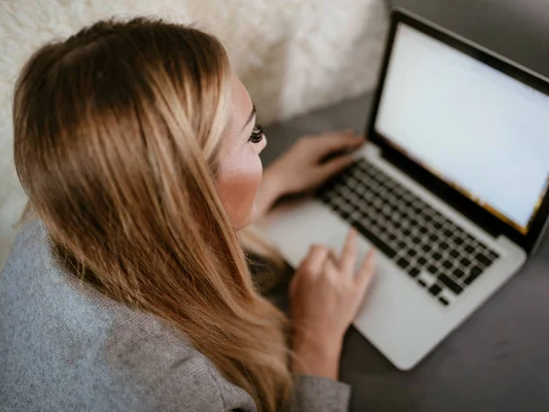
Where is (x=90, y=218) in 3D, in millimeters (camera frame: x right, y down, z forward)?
(-153, 11, 398)

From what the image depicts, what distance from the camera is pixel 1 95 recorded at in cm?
59

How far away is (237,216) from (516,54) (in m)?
0.45

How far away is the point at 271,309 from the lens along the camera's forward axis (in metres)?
0.62

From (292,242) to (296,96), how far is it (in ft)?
1.07

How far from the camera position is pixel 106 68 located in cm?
38

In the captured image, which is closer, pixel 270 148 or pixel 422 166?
pixel 422 166

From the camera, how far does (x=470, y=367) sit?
57cm

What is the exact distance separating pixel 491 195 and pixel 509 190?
0.03 m

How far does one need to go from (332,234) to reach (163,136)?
1.32 feet

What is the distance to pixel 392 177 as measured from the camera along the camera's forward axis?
0.76 m

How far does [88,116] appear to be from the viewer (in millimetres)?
366

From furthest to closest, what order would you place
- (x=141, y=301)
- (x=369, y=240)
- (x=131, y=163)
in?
1. (x=369, y=240)
2. (x=141, y=301)
3. (x=131, y=163)

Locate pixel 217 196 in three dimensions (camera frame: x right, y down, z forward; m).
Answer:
(-0.05, -0.01, 0.42)

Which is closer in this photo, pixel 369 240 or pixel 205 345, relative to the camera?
pixel 205 345

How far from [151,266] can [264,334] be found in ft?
0.72

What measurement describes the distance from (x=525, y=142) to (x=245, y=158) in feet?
1.16

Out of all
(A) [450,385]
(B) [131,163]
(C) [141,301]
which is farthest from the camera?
(A) [450,385]

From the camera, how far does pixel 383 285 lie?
0.64 m

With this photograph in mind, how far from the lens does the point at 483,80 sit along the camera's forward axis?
0.60 meters

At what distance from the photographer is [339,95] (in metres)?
0.96

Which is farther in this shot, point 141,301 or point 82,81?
point 141,301

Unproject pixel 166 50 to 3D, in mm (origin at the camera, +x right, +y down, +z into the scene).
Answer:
(-90, -129, 396)
